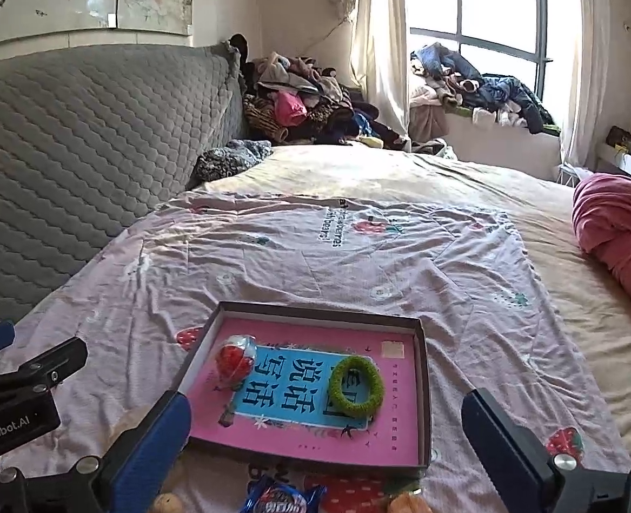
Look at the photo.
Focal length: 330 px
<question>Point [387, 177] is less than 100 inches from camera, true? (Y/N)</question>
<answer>Y</answer>
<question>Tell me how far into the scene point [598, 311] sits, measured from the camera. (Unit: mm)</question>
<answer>I'd estimate 487 millimetres.</answer>
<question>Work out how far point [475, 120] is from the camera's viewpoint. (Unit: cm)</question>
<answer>231.4 centimetres.</answer>
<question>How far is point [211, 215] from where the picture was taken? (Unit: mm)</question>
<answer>Approximately 836 millimetres.</answer>
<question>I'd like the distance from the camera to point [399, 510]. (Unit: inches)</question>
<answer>Point [399, 510] sits about 9.1 inches away.</answer>
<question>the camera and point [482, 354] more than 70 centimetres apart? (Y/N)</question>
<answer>N</answer>
